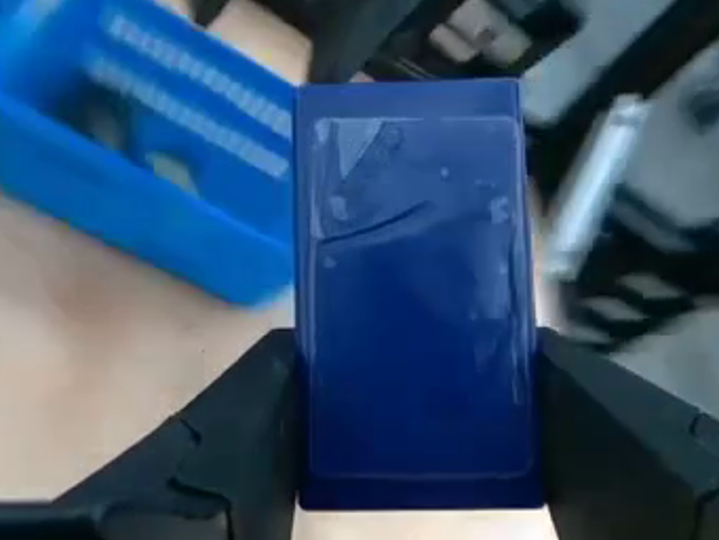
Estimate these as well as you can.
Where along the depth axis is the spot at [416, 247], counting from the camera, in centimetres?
9.2 centimetres
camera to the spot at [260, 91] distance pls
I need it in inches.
13.2 inches
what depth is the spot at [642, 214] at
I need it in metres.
0.612 metres
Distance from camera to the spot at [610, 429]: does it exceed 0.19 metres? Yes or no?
No
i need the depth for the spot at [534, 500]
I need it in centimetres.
8.9 centimetres
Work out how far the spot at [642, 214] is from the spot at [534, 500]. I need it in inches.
22.7 inches
